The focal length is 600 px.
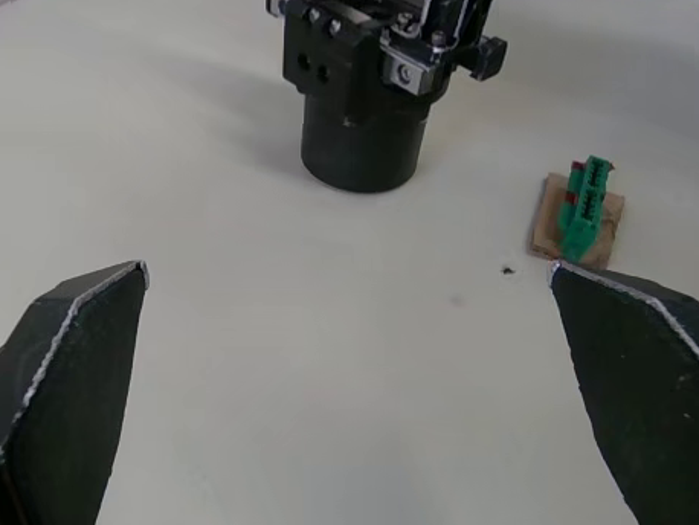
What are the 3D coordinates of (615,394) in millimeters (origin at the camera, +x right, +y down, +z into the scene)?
(37, 18, 86)

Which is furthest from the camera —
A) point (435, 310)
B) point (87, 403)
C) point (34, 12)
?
point (34, 12)

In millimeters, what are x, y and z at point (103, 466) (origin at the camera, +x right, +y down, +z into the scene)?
(-32, 27, 77)

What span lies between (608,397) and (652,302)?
0.055 ft

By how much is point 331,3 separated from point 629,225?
0.140 m

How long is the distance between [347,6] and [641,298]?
0.157 metres

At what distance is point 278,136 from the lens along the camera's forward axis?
25.7cm

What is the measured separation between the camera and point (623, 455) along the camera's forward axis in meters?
0.084

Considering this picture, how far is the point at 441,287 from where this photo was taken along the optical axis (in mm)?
205

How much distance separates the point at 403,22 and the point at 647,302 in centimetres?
14.6

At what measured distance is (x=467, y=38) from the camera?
192mm

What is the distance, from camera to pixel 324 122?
22.2 centimetres

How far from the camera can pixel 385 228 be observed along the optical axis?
0.224 metres

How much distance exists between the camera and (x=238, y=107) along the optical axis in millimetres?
268

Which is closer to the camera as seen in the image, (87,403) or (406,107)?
(87,403)

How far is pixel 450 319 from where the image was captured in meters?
0.195

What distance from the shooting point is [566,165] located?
26.3 cm

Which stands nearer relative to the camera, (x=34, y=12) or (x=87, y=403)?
(x=87, y=403)

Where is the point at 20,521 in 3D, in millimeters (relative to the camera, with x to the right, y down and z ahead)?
(-34, 27, 60)

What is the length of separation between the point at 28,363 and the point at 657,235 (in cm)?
22.9

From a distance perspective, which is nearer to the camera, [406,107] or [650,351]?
[650,351]

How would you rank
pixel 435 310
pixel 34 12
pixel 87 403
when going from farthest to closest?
pixel 34 12, pixel 435 310, pixel 87 403
